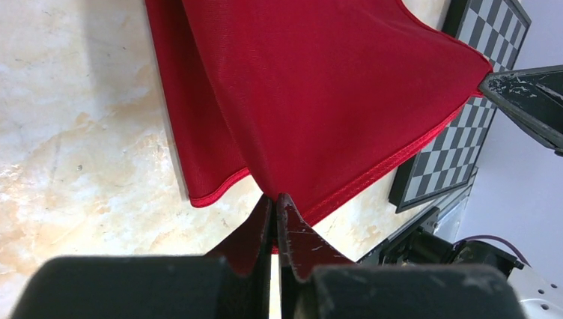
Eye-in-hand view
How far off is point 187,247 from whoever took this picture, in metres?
Approximately 0.23 m.

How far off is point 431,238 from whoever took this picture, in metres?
Approximately 0.55 m.

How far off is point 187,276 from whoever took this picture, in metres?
Approximately 0.03 m.

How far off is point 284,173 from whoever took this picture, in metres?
Approximately 0.16 m.

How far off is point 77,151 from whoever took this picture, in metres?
Approximately 0.16 m.

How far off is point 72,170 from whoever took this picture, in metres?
Approximately 0.16 m.

